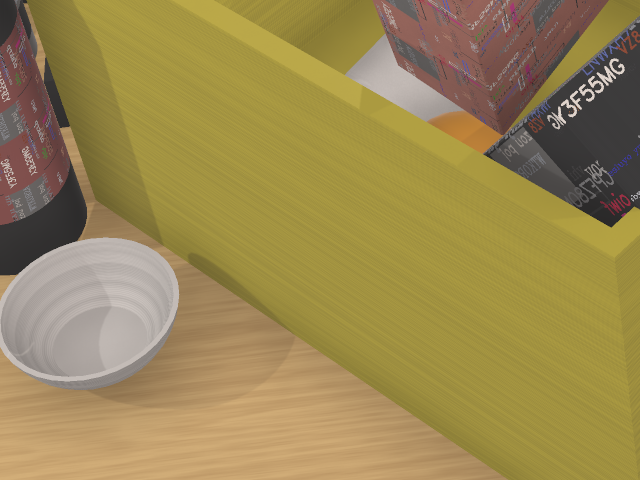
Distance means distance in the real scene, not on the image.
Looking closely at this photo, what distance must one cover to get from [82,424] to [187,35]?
23.0 centimetres

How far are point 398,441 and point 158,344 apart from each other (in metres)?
0.13

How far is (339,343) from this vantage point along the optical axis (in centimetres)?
114.4

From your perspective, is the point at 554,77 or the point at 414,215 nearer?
the point at 414,215

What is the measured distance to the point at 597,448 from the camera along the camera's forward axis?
1003 millimetres

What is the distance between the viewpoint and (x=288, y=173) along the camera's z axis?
3.483 feet

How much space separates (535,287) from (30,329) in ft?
1.14

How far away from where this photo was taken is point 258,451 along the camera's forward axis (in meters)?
1.13

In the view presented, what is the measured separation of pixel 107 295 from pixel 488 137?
225 millimetres

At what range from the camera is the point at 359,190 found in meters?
1.02

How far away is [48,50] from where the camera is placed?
1.19m

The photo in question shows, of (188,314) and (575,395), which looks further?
(188,314)

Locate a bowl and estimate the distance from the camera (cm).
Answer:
(89,313), 121.0 cm

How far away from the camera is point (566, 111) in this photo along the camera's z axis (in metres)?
0.90

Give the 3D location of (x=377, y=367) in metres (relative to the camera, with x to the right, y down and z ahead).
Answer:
(0.029, 0.063, 1.128)

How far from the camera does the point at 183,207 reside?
1184mm

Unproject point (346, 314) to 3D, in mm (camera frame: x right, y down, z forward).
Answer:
(13, 37, 1115)
